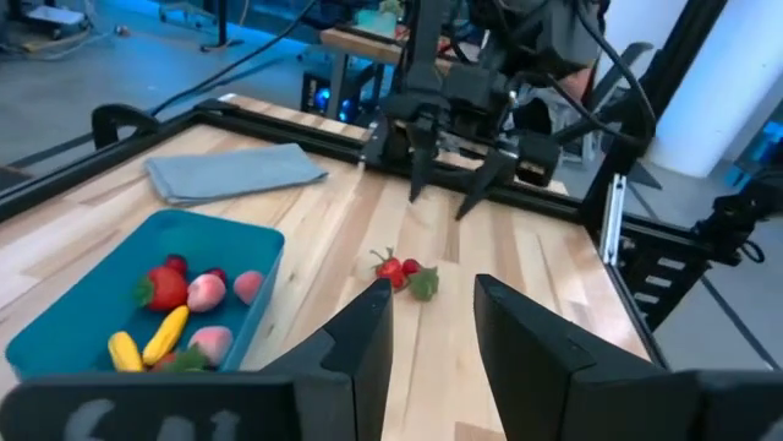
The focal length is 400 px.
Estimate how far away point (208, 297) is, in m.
0.359
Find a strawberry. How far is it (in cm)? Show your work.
Pixel: (162, 287)
Endpoints: (160, 267), (160, 310)
Size in the image = 310 - 267 = 43 px
Physical size ≈ 3.8 cm
Depth = focal length · physical size / size in the image = 400 · 3.8 / 43 = 35.3 cm
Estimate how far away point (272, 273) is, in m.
0.364
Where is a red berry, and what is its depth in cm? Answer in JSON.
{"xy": [215, 270], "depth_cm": 39.7}
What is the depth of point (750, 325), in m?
2.095
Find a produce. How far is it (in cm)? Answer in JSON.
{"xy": [162, 343], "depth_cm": 31.9}
